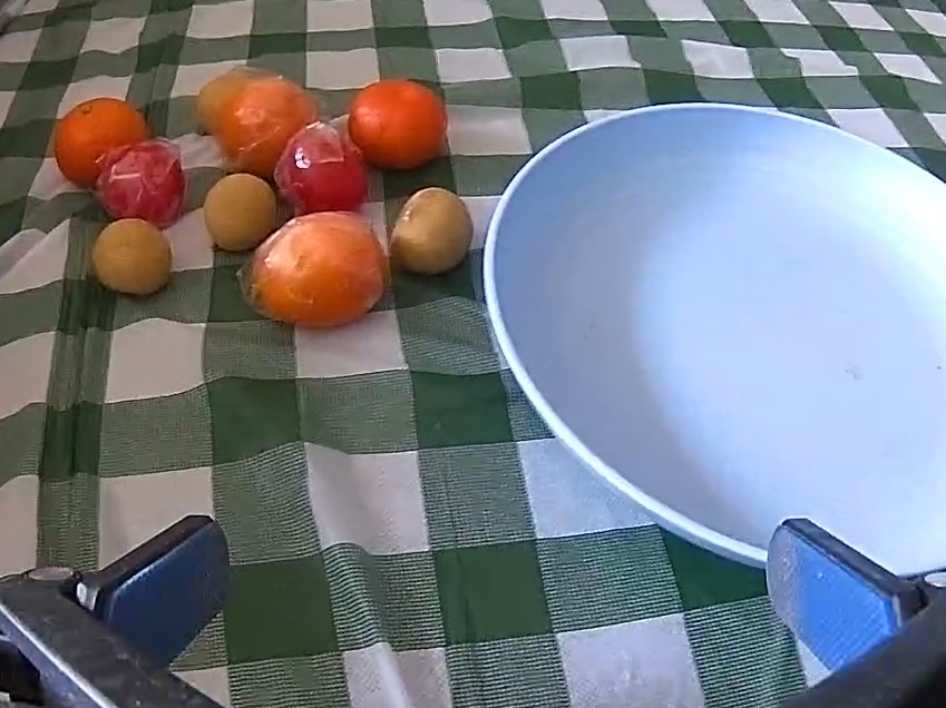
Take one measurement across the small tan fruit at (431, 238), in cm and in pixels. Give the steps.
Real span ≈ 2.9 cm
Endpoints: (416, 273), (451, 192)
Span in the image = sqrt((451 - 416)^2 + (273 - 192)^2) = 88 px
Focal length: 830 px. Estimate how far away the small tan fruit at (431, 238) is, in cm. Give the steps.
Distance = focal length * real span / span in the image = 830 * 2.9 / 88 = 27.4 cm
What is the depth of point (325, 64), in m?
0.362
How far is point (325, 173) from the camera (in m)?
0.277
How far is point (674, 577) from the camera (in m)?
0.206
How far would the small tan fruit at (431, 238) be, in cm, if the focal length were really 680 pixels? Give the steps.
Distance = focal length * real span / span in the image = 680 * 2.9 / 88 = 22.4 cm
